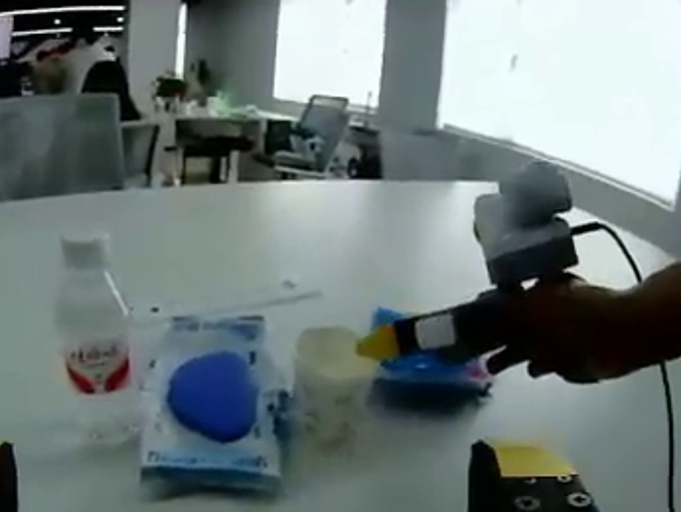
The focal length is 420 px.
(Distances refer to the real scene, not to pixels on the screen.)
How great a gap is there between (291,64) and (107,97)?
3494mm

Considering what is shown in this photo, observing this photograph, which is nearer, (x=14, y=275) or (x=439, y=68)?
(x=14, y=275)

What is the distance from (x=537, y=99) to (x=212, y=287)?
88.85 inches

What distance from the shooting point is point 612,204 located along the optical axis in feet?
5.93

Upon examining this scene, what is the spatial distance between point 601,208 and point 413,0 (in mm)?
1927

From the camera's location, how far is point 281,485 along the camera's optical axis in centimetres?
28.9

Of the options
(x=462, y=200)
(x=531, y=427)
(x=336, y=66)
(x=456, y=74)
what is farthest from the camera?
(x=336, y=66)

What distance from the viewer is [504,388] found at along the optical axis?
427 millimetres

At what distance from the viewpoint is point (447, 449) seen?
1.126ft

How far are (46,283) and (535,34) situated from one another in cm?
255.4

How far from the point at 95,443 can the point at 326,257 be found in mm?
462

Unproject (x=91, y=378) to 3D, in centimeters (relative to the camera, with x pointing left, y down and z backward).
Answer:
(17.5, 9.0, -25.4)

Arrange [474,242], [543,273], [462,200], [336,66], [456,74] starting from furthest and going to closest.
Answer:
[336,66] > [456,74] > [462,200] > [474,242] > [543,273]

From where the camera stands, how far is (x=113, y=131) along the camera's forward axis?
1044 millimetres

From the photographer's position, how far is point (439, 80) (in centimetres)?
264.2

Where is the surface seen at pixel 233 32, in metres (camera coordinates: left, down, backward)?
(1.330, -3.020, -4.970)

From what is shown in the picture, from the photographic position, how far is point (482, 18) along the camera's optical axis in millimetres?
2279

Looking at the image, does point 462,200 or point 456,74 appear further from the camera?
point 456,74

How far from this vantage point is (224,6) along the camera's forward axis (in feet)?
16.34

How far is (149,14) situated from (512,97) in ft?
15.01

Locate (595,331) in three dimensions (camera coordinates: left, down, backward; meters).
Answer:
(-0.167, 0.047, -0.233)

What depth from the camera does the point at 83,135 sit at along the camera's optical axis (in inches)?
39.02

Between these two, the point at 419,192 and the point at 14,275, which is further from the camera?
the point at 419,192
